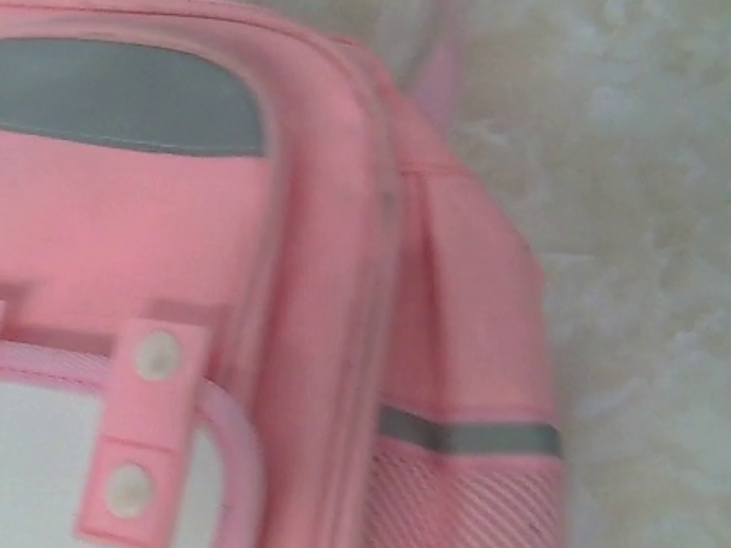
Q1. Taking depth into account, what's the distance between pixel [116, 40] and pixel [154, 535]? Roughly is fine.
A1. 0.15 meters

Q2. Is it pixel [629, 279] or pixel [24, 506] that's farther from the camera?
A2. Pixel [629, 279]

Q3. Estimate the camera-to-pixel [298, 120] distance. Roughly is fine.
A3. 0.21 meters

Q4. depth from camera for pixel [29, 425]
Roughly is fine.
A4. 0.16 meters

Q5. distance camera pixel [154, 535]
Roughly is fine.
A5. 0.15 meters

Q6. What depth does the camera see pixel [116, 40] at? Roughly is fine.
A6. 0.21 meters

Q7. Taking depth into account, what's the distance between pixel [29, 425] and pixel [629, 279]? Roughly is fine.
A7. 0.22 meters

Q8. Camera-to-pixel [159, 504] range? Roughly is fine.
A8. 0.15 meters

